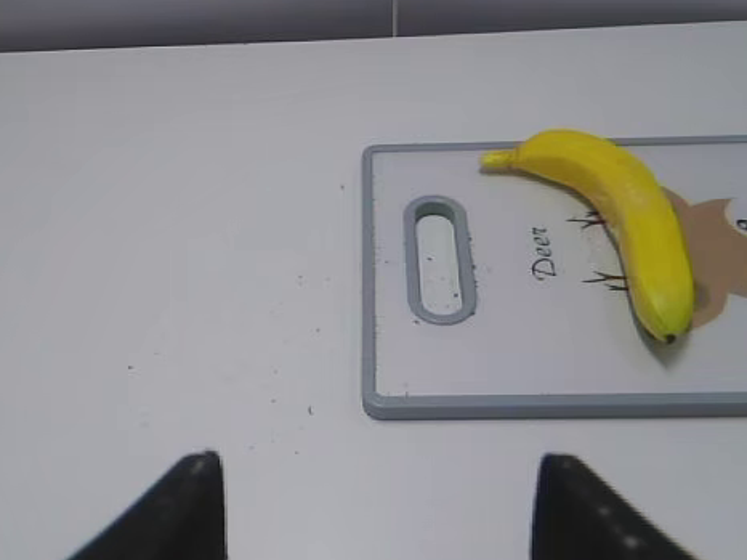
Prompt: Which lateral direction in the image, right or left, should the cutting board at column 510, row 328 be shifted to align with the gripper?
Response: left

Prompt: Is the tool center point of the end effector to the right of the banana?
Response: no

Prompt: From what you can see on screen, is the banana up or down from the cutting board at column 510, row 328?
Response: up

